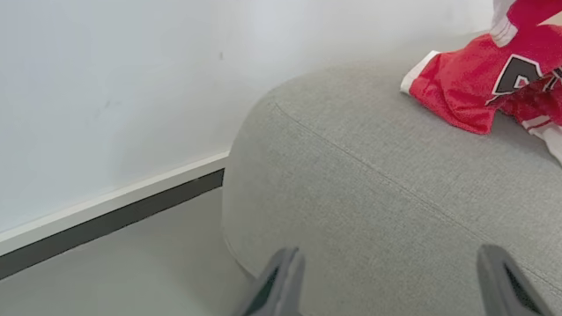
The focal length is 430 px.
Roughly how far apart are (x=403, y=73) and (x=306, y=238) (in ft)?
0.802

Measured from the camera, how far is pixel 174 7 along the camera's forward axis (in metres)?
0.660

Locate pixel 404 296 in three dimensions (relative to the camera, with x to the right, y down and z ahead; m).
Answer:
(0.117, 0.132, 0.386)

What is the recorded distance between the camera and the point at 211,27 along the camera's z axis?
0.715 m

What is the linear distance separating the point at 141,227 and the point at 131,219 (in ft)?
0.065

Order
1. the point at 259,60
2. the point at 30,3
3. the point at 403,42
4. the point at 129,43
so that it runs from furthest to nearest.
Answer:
1. the point at 403,42
2. the point at 259,60
3. the point at 129,43
4. the point at 30,3

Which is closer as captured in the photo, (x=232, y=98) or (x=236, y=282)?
(x=236, y=282)

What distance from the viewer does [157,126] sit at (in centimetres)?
73.1

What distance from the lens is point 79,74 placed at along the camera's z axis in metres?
0.615

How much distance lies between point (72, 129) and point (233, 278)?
302 mm

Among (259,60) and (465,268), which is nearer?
(465,268)

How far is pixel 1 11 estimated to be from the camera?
0.530m

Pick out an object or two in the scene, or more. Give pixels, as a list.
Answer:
- grey seat (476, 241)

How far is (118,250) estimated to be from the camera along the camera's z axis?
2.385ft

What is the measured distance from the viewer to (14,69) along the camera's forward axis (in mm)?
564

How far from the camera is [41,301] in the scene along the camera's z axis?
634 mm

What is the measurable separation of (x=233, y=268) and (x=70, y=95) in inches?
12.87

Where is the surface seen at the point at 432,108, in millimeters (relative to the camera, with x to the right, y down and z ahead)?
(163, -55, 456)
